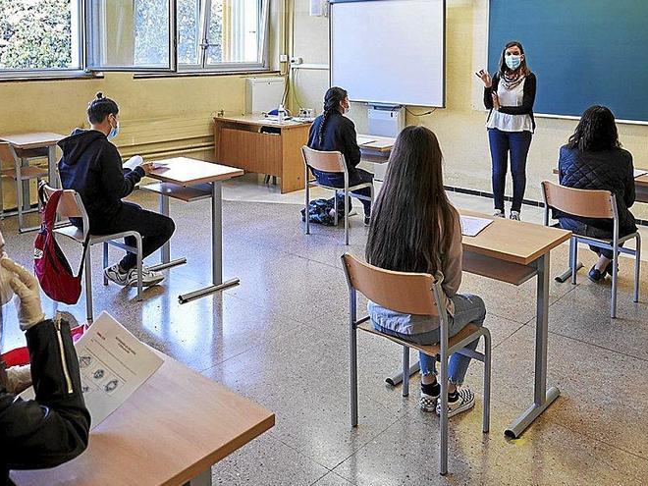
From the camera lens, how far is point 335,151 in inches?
215

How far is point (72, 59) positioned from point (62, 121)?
0.65 m

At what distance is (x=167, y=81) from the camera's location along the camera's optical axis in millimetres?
7339

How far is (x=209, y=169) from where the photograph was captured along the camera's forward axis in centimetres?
445

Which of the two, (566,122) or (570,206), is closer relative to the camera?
(570,206)

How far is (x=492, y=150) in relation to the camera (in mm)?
6029

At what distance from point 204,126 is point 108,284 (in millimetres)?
3565

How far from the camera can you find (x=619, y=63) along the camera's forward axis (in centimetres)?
583

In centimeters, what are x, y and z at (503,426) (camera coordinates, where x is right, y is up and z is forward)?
(70, -72, 287)

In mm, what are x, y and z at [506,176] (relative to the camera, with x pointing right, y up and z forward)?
(1570, 575, 6311)

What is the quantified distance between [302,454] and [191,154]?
5.55 m

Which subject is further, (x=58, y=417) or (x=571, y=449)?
(x=571, y=449)

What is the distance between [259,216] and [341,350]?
2924mm

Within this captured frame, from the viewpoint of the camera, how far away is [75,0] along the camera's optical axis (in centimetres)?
666

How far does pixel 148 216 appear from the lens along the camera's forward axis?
429cm

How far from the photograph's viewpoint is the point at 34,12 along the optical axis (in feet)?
21.0

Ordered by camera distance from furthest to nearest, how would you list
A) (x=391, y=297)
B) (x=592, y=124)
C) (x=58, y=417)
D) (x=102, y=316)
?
(x=592, y=124)
(x=391, y=297)
(x=102, y=316)
(x=58, y=417)

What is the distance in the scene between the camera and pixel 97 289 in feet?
14.8

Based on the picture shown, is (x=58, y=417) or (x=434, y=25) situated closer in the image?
(x=58, y=417)

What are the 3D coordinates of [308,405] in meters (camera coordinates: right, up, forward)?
(-0.06, -0.68, 3.05)

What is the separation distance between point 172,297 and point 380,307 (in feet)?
6.36

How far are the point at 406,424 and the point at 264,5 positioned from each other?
6418 mm

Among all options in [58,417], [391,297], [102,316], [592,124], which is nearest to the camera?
[58,417]
